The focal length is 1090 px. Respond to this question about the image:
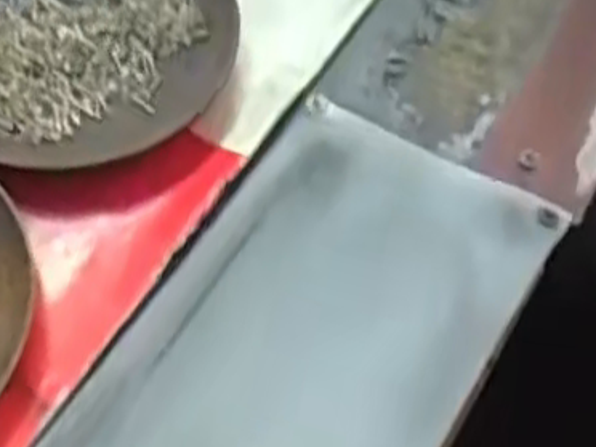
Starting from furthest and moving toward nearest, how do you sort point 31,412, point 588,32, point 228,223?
point 588,32 → point 228,223 → point 31,412

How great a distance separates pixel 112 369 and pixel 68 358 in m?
0.01

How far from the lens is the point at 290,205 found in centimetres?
34.8

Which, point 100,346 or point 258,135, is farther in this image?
point 258,135

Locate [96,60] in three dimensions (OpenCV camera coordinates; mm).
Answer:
(-70, -57, 376)

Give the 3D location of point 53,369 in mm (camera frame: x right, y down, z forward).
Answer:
(-71, 42, 317)

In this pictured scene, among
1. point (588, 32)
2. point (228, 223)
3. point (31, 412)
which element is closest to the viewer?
point (31, 412)

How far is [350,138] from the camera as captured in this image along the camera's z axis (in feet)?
1.18

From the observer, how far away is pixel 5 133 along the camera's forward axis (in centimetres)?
35.1

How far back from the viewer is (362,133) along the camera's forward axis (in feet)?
1.19

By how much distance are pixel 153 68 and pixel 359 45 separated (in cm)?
7.6

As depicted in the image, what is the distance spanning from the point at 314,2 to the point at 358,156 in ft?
0.20

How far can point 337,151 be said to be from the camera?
35.7cm

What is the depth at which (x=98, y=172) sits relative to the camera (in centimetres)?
34.5

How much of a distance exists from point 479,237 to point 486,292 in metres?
0.02

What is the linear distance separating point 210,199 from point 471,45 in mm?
120

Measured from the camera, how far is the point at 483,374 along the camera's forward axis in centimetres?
32.1

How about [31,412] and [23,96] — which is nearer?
[31,412]

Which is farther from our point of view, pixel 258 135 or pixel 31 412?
pixel 258 135

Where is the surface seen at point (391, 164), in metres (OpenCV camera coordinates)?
(0.030, -0.019, 0.356)

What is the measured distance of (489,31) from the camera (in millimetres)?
396

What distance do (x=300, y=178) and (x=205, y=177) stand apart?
0.101ft

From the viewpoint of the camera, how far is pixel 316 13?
37.9cm
